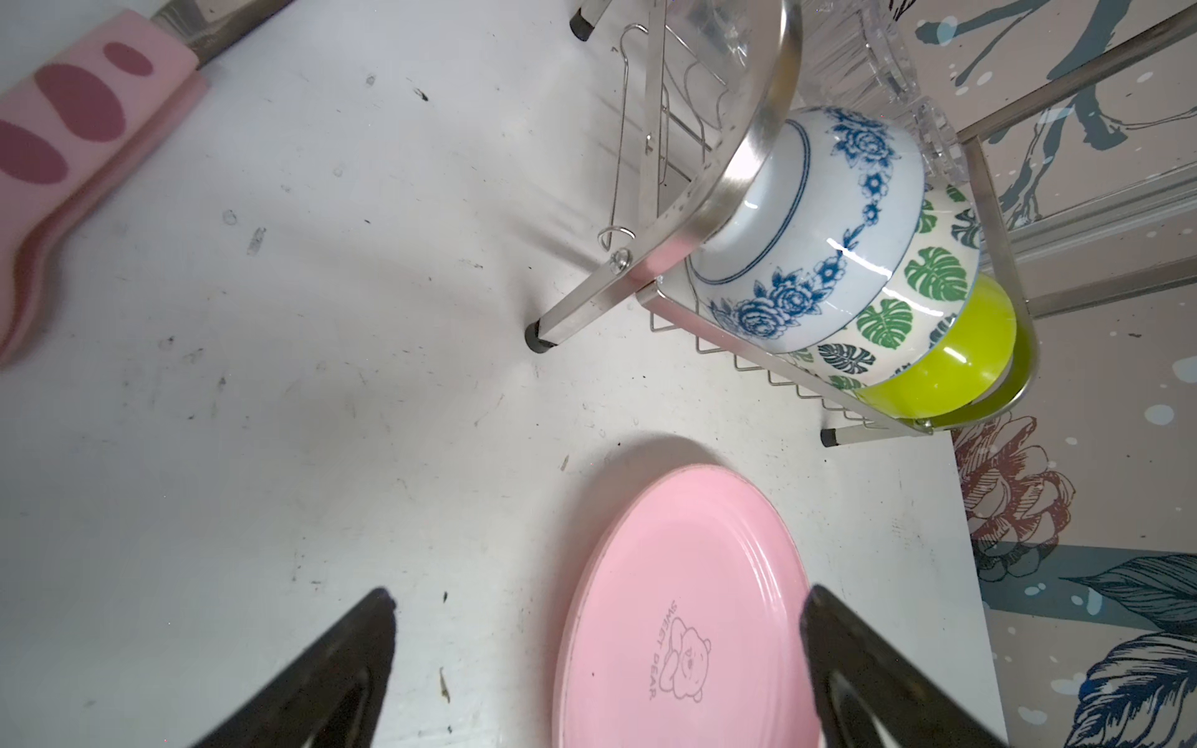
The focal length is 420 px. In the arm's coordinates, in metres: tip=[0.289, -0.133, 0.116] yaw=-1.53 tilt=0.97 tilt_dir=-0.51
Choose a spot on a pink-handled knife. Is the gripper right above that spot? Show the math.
Pink-handled knife: pixel (106, 100)
Going straight down, the gripper lands at: (436, 563)
Gap right in the picture ≈ -0.121 m
Gap up in the picture ≈ 0.132 m
Picture right, in the arm's axes = (cos(yaw), sin(yaw)) = (cos(-1.53), sin(-1.53)) = (0.041, -0.999)
Picture up, in the arm's axes = (-sin(yaw), cos(yaw)) = (0.999, 0.041)
Move = gap right · picture right + gap up · picture up = -0.121 · (0.041, -0.999) + 0.132 · (0.999, 0.041) = (0.127, 0.126) m
Target = tip + move = (0.289, -0.133) + (0.127, 0.126) = (0.416, -0.007) m
Distance to move = √(0.127² + 0.126²) = 0.179 m
Lined up (within 0.02 m)? 0.179 ≥ 0.02, so no
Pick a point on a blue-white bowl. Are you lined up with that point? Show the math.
Blue-white bowl: pixel (804, 255)
Going straight down, the gripper lands at: (436, 563)
Gap right in the picture ≈ 0.098 m
Gap up in the picture ≈ 0.113 m
Picture right, in the arm's axes = (cos(yaw), sin(yaw)) = (cos(-1.53), sin(-1.53)) = (0.041, -0.999)
Picture up, in the arm's axes = (-sin(yaw), cos(yaw)) = (0.999, 0.041)
Move = gap right · picture right + gap up · picture up = 0.098 · (0.041, -0.999) + 0.113 · (0.999, 0.041) = (0.117, -0.093) m
Target = tip + move = (0.289, -0.133) + (0.117, -0.093) = (0.406, -0.226) m
Distance to move = √(0.117² + (-0.093)²) = 0.149 m
Lined up (within 0.02 m)? 0.149 ≥ 0.02, so no
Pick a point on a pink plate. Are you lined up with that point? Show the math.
Pink plate: pixel (683, 661)
Going straight down, the gripper lands at: (436, 563)
Gap right in the picture ≈ 0.145 m
Gap up in the picture ≈ -0.057 m
Picture right, in the arm's axes = (cos(yaw), sin(yaw)) = (cos(-1.53), sin(-1.53)) = (0.041, -0.999)
Picture up, in the arm's axes = (-sin(yaw), cos(yaw)) = (0.999, 0.041)
Move = gap right · picture right + gap up · picture up = 0.145 · (0.041, -0.999) + (-0.057) · (0.999, 0.041) = (-0.051, -0.147) m
Target = tip + move = (0.289, -0.133) + (-0.051, -0.147) = (0.238, -0.280) m
Distance to move = √((-0.051)² + (-0.147)²) = 0.156 m
Lined up (within 0.02 m)? 0.156 ≥ 0.02, so no
